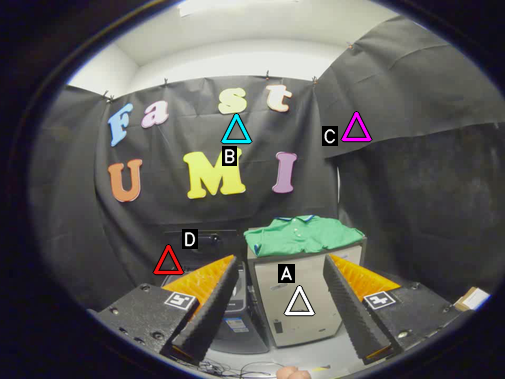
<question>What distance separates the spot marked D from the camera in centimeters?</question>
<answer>roughly 97.8 centimeters</answer>
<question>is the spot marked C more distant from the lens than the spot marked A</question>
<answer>yes</answer>
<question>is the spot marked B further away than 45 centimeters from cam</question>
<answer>yes</answer>
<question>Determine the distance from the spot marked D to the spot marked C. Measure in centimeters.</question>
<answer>roughly 156.7 centimeters</answer>
